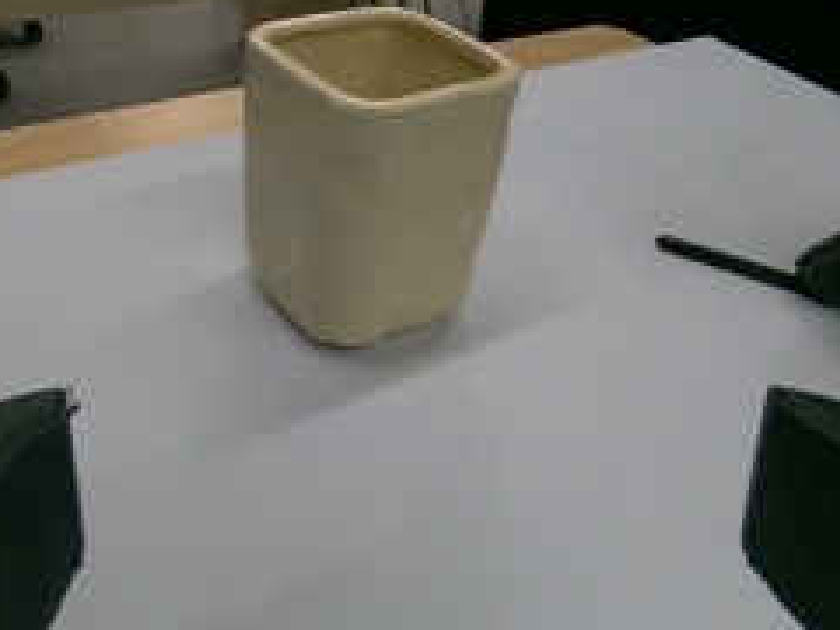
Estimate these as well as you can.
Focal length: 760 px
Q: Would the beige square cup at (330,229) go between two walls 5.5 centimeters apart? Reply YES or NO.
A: NO.
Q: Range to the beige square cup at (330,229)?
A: ~27.1 centimeters.
